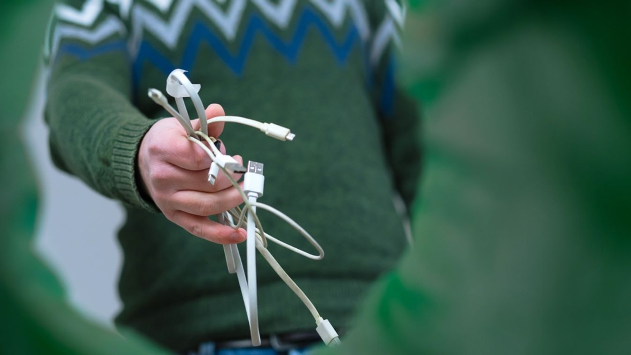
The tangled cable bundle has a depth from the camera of 60.7 cm.
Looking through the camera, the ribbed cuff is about 70.7 cm away.
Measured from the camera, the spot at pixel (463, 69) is 51.0 cm away.
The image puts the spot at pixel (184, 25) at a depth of 92.5 cm.
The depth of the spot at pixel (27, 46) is 62.1 cm.
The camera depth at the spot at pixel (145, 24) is 91.3 cm.
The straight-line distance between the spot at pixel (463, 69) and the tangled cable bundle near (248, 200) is 18.3 cm.
